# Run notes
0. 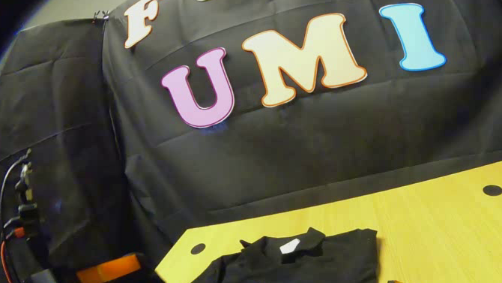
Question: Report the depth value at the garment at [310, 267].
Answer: 0.386 meters.

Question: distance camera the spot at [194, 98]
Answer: 0.928 meters.

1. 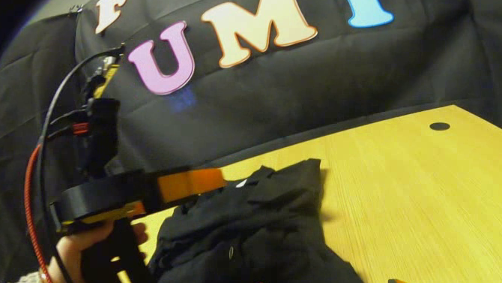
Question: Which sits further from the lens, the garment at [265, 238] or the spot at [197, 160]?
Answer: The spot at [197, 160].

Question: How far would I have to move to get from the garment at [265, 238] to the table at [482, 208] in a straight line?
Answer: 0.331 meters.

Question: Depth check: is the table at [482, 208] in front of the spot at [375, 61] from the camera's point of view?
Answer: Yes.

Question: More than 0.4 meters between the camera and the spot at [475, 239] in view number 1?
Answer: No.

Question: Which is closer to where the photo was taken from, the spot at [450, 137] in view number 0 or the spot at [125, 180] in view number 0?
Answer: The spot at [450, 137] in view number 0.

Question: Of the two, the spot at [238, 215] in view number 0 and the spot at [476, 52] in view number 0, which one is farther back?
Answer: The spot at [238, 215] in view number 0.

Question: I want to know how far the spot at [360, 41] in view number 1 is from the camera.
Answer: 0.758 meters.

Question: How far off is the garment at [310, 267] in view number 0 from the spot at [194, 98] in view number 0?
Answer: 0.775 meters.

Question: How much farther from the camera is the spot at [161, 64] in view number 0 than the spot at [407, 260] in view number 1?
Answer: 0.741 meters.

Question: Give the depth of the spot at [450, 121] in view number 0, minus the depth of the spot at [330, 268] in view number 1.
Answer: 0.410 meters.

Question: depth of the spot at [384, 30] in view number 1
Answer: 0.718 meters.

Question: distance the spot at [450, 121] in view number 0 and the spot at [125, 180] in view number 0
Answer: 1.339 meters.

